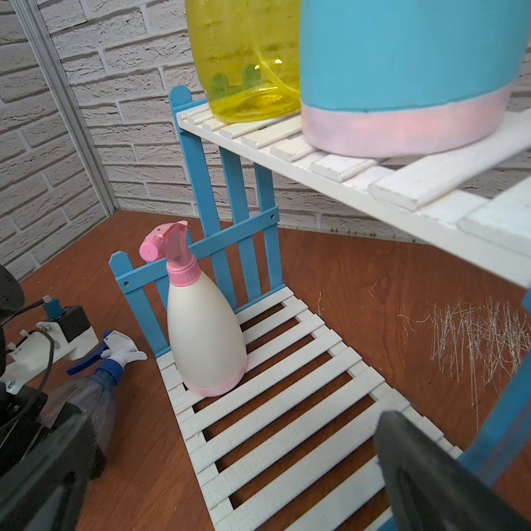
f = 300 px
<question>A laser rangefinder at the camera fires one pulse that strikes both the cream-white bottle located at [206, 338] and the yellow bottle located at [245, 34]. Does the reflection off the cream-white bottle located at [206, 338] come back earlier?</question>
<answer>No</answer>
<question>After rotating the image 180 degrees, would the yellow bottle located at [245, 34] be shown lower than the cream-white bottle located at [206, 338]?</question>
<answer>Yes</answer>
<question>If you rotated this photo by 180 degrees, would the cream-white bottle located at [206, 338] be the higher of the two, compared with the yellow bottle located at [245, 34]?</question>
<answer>Yes</answer>
